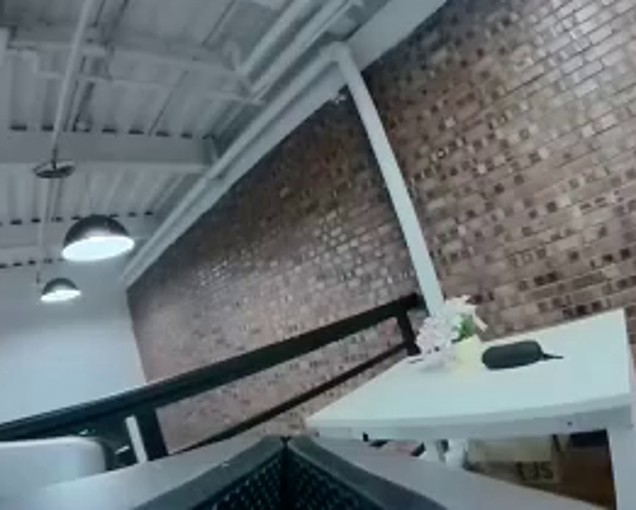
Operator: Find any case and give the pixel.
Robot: column 517, row 352
